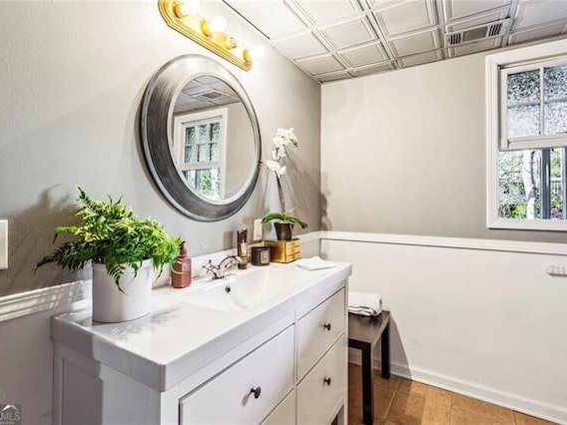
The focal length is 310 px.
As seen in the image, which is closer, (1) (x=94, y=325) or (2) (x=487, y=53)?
(1) (x=94, y=325)

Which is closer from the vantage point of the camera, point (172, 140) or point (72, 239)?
point (72, 239)

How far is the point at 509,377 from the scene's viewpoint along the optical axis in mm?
1976

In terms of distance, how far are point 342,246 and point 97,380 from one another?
193 cm

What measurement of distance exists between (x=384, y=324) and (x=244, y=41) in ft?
6.31

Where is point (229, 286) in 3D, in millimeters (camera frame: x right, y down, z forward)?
(-238, 325, 1370)

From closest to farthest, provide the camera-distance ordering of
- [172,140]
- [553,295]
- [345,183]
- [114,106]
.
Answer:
[114,106], [172,140], [553,295], [345,183]

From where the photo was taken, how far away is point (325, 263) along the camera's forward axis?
5.44 ft

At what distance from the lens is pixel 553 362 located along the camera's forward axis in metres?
1.87

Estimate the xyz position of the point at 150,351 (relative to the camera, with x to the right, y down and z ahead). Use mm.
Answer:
(-305, 318, 714)

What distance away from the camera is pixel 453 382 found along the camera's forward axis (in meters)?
2.12

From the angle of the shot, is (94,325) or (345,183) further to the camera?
(345,183)

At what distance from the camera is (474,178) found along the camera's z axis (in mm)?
2057

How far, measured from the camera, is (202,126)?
1.44 meters

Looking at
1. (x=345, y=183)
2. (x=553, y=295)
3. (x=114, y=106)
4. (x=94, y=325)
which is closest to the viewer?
(x=94, y=325)

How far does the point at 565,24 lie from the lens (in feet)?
5.71

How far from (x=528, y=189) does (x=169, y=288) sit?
85.3 inches

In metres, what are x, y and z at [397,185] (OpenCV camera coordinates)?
(0.83, -0.20, 2.29)

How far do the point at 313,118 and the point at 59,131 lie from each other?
1.85 metres

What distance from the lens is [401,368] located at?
90.1 inches

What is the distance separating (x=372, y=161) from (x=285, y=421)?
5.95ft

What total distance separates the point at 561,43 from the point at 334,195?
1.61 metres

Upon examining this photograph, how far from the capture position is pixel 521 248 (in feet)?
6.32
